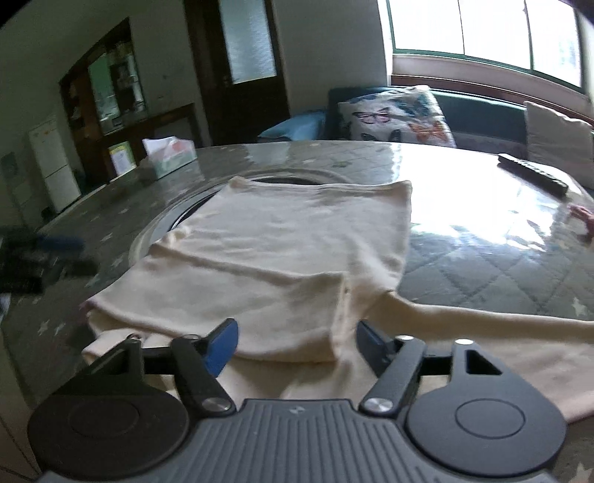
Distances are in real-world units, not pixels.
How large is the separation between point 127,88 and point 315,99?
2.458 meters

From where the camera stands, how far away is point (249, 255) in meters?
0.276

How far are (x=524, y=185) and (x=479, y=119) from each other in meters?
1.453

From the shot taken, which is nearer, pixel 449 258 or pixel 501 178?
pixel 449 258

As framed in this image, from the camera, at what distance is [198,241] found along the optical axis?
314 millimetres

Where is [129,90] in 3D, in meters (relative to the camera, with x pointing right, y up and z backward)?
(-2.049, 2.055, -2.435)

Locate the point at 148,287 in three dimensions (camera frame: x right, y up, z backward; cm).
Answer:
(-14.3, -2.8, -23.8)

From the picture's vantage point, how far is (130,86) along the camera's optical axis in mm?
2413

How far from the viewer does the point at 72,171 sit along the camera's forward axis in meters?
3.238

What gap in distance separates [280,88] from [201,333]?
2251mm

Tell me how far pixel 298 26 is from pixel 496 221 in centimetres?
205.8

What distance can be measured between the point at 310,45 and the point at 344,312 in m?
2.094

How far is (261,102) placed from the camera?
2.138 m

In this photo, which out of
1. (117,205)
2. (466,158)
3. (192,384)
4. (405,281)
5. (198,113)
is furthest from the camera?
(198,113)

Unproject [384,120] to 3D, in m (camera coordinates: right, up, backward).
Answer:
(0.482, 0.757, -1.333)

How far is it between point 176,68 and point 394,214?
108.30 inches

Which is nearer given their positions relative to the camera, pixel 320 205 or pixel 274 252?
pixel 274 252

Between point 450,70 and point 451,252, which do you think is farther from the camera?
point 450,70

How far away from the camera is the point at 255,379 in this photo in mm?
159

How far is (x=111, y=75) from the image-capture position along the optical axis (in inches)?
88.98

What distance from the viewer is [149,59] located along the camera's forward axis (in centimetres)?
196.7

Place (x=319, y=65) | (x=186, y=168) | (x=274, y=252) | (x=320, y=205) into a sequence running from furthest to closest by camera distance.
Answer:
1. (x=319, y=65)
2. (x=186, y=168)
3. (x=320, y=205)
4. (x=274, y=252)

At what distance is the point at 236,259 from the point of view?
0.275m
